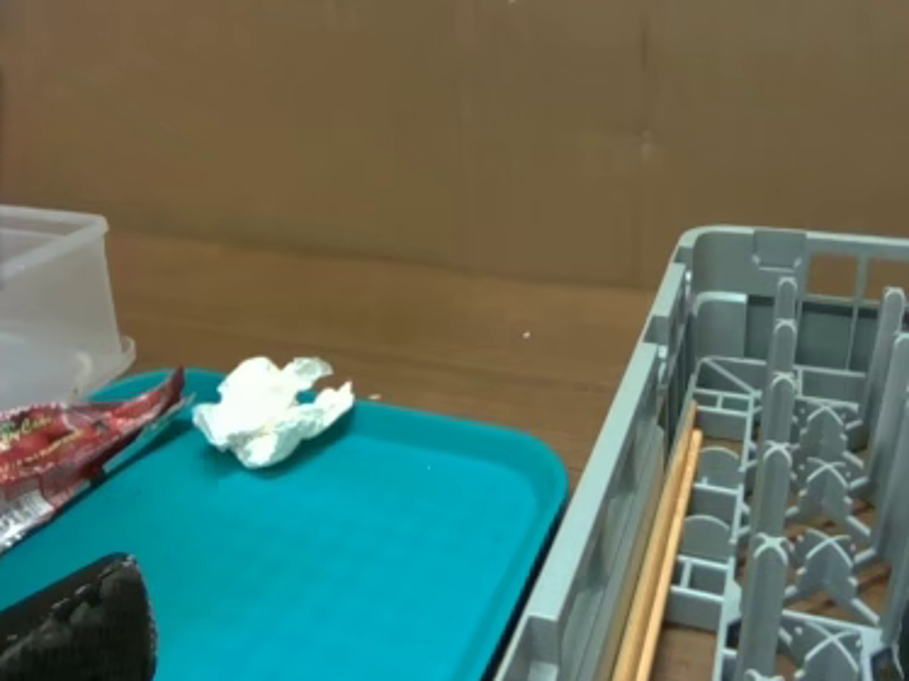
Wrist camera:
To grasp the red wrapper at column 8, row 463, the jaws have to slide left.
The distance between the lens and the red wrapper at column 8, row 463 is 0.381m.
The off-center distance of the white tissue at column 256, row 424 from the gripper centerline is 0.143m left.
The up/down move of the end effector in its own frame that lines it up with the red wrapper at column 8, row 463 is 0.155m down.
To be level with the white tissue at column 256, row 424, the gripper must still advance 0.282m.
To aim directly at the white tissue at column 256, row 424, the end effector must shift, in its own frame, down.
